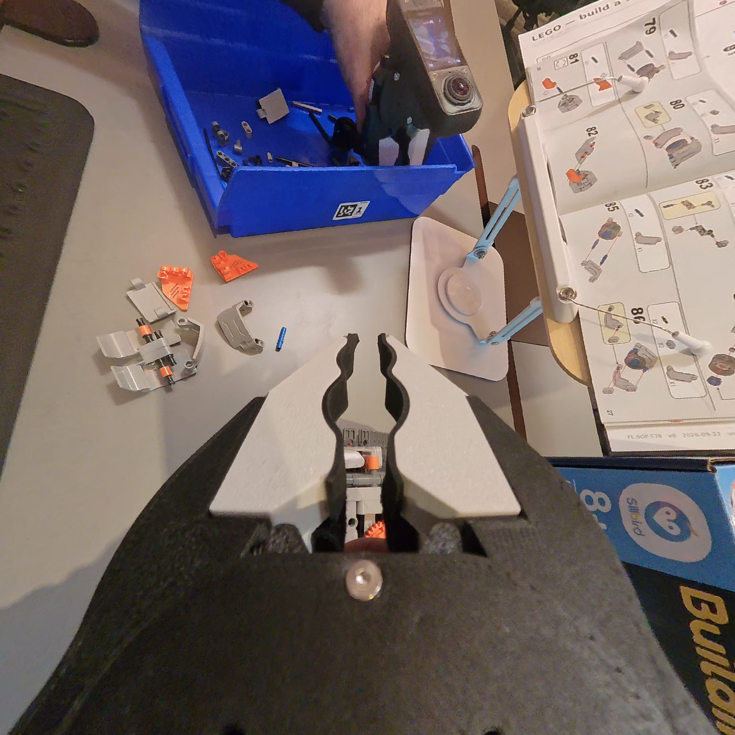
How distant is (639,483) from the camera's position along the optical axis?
0.201 meters

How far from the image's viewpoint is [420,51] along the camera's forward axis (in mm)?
241

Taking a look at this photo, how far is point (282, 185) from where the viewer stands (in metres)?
0.271

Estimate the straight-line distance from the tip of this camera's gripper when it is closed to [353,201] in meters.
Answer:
0.254

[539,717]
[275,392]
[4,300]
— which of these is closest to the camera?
[539,717]

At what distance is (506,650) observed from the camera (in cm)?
4.2

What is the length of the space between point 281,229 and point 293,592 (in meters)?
0.361

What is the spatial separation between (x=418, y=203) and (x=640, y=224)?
242 millimetres

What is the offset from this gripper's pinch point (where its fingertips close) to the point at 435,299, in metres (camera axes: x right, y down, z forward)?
(0.092, -0.078, 0.266)

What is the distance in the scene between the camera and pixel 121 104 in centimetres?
31.6

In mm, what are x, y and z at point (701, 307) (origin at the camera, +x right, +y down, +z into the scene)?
(236, -42, 218)

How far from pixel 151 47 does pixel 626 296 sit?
47.5cm

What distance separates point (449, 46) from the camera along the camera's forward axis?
9.71 inches

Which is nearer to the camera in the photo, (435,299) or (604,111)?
(604,111)

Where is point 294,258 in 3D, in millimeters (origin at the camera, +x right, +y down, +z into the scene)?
(-83, -124, 351)

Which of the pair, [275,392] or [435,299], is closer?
[275,392]

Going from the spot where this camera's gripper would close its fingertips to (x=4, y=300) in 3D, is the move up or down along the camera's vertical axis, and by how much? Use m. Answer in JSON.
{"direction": "up", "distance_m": 0.034}

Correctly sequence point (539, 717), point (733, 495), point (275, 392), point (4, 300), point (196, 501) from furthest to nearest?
1. point (4, 300)
2. point (733, 495)
3. point (275, 392)
4. point (196, 501)
5. point (539, 717)

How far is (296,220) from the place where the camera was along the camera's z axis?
33.8cm

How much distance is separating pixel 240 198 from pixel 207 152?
0.066m

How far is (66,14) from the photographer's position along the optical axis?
31.0 cm

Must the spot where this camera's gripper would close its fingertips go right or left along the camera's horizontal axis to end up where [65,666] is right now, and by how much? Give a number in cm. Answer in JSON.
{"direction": "left", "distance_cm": 4.3}

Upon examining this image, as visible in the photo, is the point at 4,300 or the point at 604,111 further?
the point at 604,111

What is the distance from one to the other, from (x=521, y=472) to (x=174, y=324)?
30.9cm

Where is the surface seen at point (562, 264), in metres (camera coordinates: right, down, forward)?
(0.154, -0.081, 0.244)

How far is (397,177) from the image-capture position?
32.7 cm

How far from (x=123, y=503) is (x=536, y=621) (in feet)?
0.966
